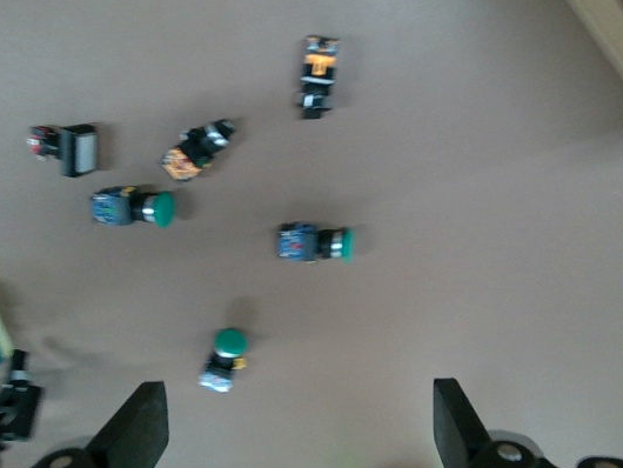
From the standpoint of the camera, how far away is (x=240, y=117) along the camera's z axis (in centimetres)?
46.4

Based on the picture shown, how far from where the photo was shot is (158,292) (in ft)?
1.807

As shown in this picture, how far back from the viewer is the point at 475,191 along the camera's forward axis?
0.480 metres

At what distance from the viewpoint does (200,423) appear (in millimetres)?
628

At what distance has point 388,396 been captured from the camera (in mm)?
594

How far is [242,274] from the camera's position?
0.535m

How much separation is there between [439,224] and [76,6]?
1.386ft

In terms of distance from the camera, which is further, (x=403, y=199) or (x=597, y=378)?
(x=597, y=378)

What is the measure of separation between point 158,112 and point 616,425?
0.692 metres

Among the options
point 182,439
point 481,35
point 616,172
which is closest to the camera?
point 481,35

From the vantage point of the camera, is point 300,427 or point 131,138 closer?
point 131,138

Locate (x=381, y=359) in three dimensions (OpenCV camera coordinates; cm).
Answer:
(8.8, 15.7, 57.1)

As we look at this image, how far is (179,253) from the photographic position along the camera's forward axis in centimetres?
52.9

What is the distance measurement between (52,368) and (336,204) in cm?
43.3

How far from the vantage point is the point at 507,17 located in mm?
412

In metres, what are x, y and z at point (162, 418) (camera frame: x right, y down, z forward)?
(-0.048, 0.059, 0.150)

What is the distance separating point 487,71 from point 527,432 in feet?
1.561

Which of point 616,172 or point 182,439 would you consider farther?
point 182,439

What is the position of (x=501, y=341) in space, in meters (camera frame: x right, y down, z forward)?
(0.234, 0.132, 0.552)

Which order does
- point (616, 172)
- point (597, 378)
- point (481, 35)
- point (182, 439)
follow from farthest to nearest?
point (182, 439) → point (597, 378) → point (616, 172) → point (481, 35)

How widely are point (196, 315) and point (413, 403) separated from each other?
30.1 cm

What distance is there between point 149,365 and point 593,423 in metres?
0.589

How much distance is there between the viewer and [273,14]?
0.424 m
